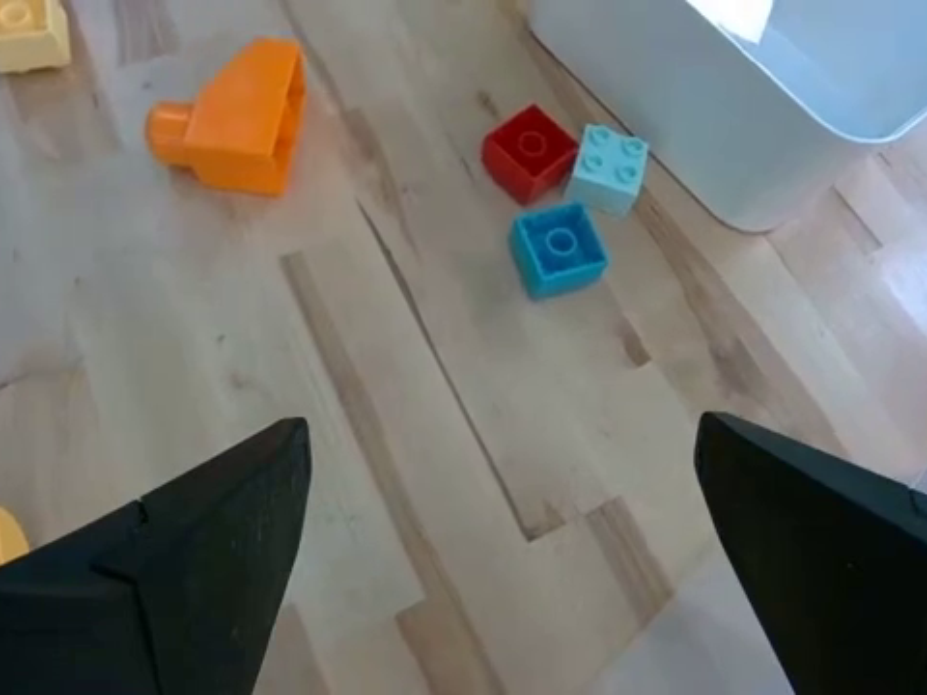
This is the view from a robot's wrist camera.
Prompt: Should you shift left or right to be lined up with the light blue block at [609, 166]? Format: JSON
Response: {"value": "right"}

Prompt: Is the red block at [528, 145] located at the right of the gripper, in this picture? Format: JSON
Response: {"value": true}

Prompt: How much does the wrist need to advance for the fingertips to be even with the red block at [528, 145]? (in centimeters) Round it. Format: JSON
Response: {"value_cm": 21}

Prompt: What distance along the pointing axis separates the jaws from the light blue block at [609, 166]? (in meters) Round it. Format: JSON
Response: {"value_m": 0.20}

